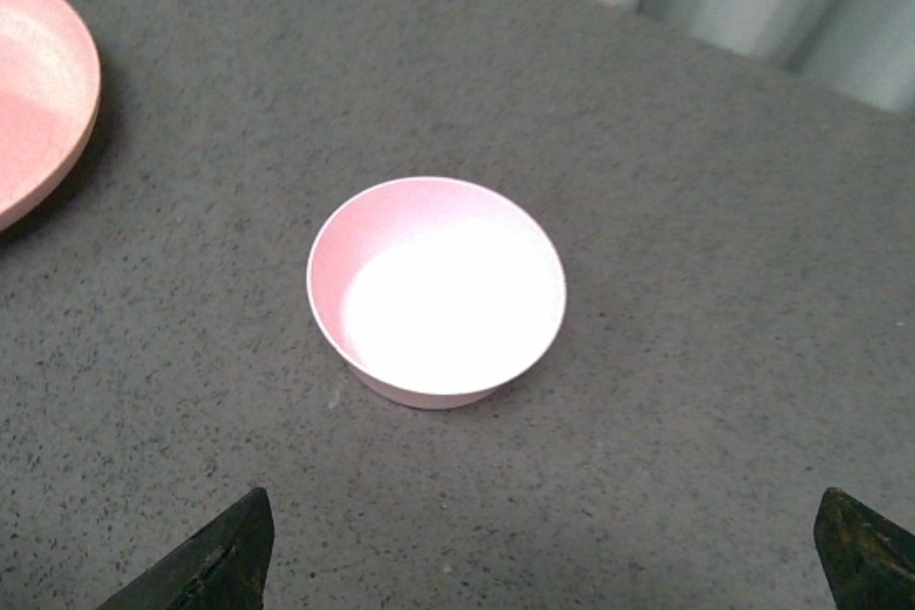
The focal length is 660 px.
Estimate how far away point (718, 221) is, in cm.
41.9
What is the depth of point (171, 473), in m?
0.295
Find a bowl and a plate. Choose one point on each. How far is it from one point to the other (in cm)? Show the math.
Bowl: at (438, 282), depth ~ 36.3 cm
Plate: at (22, 55), depth ~ 38.7 cm
Gap in the image plane ~ 28.3 cm
Depth gap = 38.7 - 36.3 = 2.4 cm
Total distance = sqrt(gap in the image plane**2 + depth gap**2) = sqrt(28.3**2 + 2.4**2) = 28.4 cm
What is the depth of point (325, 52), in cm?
43.9
